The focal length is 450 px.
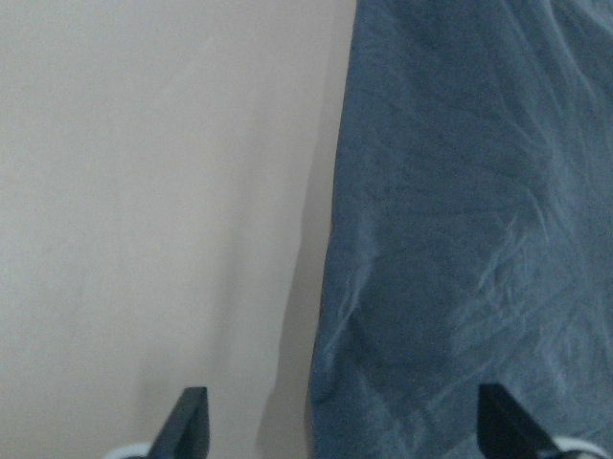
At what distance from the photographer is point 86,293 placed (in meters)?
0.207

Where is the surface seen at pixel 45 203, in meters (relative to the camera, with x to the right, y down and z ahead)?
(-0.122, -0.013, 0.208)

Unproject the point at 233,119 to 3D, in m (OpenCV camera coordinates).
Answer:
(-0.043, -0.065, 0.257)

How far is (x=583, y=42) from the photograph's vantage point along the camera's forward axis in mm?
391

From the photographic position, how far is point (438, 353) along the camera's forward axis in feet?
0.861

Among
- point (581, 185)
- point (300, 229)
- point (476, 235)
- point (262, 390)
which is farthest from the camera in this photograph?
point (581, 185)

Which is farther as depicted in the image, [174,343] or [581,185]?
[581,185]

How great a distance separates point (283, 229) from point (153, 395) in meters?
0.108

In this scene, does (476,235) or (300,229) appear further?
(476,235)

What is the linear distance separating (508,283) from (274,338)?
6.43 inches

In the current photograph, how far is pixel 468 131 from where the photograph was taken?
1.029 ft

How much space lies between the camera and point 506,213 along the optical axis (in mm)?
307

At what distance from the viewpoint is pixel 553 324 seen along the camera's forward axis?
0.308 m

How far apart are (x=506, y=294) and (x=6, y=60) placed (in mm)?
313

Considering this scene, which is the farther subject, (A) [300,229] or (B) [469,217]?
(B) [469,217]

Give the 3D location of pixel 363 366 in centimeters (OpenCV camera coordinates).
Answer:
(3.2, 7.5, 24.9)

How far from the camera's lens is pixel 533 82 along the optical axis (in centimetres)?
34.2

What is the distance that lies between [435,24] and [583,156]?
0.165 meters

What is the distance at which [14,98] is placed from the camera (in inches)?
8.32

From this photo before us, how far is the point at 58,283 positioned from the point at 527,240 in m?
0.288

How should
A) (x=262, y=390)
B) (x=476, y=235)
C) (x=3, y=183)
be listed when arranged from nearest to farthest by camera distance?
(x=3, y=183), (x=262, y=390), (x=476, y=235)

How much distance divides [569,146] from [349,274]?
0.744ft

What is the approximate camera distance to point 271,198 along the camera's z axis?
10.08 inches
